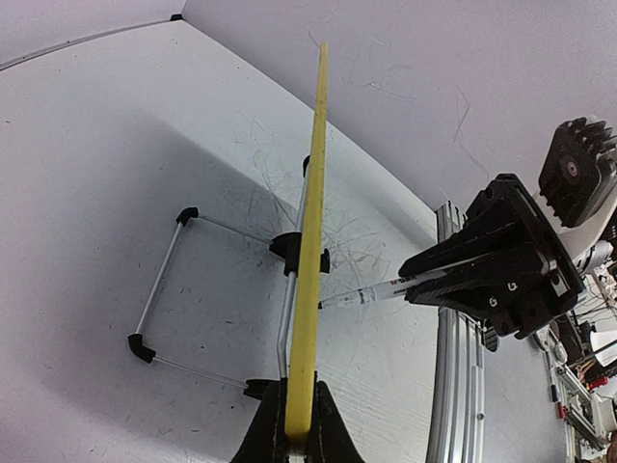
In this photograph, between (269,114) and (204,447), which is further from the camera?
(269,114)

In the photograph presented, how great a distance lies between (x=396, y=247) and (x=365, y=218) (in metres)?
0.07

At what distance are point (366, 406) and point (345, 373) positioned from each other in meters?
0.04

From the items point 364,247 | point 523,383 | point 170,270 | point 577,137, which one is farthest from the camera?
point 523,383

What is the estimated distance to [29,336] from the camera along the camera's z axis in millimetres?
175

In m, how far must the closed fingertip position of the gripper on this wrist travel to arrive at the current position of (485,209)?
0.16

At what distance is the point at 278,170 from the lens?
0.46 metres

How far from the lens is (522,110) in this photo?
0.53 m

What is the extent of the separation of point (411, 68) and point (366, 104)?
0.12 metres

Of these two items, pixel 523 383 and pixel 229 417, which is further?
pixel 523 383

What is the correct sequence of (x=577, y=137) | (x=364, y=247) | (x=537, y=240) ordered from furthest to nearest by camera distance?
(x=364, y=247)
(x=537, y=240)
(x=577, y=137)

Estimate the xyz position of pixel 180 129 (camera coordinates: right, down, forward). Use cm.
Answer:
(-15.4, -12.3, 39.3)

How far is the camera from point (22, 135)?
25.3 centimetres

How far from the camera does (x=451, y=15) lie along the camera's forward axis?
1.555 ft

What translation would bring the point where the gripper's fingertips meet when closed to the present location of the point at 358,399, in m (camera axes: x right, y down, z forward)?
(0.060, 0.128, 0.211)

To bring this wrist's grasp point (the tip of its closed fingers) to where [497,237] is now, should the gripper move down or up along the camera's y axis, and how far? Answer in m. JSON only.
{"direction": "up", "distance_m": 0.044}

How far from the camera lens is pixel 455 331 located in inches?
17.71

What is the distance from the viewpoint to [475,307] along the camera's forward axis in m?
0.19

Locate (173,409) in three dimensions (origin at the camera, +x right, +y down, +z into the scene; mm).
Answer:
(-97, 140, 210)

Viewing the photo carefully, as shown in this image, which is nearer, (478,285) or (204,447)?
(478,285)

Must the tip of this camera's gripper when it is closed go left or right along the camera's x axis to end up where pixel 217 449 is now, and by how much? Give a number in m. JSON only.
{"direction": "left", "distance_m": 0.064}

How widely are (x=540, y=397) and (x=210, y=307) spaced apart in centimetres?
72.0

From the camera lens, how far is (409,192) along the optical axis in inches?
26.10

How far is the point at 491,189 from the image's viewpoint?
19.5 cm

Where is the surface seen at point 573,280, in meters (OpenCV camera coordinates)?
(0.162, 0.032, 0.146)

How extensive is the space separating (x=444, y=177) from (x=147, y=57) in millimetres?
633

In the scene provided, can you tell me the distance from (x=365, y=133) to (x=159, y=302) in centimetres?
55.3
